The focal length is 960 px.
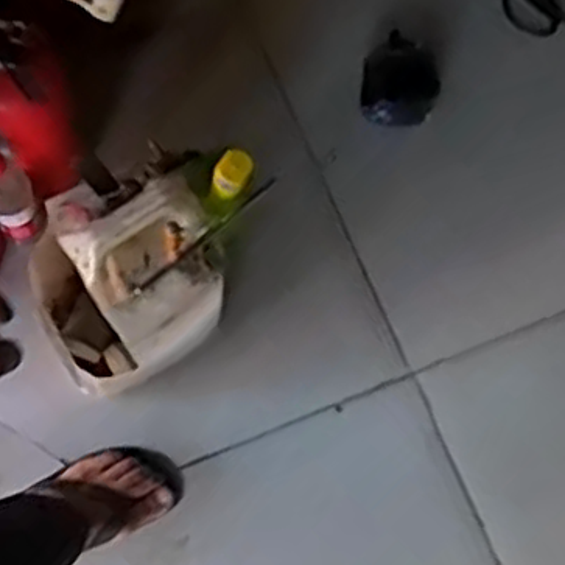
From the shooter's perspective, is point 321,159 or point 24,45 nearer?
point 24,45

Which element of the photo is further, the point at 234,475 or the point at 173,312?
the point at 234,475

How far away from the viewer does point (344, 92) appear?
54.98 inches

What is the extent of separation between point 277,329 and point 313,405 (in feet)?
0.374

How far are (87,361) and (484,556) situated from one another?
590 mm

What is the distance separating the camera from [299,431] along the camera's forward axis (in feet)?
4.128

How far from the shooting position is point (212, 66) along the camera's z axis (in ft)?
4.578

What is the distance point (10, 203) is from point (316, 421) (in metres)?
0.482

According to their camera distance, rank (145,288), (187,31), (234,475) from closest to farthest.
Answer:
(145,288) < (234,475) < (187,31)

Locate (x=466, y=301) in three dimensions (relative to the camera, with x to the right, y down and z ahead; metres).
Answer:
(0.245, 0.026, 1.315)

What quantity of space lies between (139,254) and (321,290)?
374 millimetres

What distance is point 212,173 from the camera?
39.00 inches

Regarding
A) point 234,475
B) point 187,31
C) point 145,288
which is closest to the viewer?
point 145,288

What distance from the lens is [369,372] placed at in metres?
1.274

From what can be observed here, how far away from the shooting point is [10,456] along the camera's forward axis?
123.1cm

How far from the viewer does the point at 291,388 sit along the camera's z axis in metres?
1.277

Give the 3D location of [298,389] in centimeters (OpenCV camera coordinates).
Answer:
(2.1, 14.2, 127.2)

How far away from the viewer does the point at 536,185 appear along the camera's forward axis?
1.411 meters

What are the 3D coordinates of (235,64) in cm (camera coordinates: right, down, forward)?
(-6.8, -30.9, 139.6)

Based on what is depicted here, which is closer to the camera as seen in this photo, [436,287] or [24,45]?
[24,45]

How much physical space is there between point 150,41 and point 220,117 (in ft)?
0.481

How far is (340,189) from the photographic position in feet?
4.501

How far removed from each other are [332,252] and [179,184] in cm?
39.7
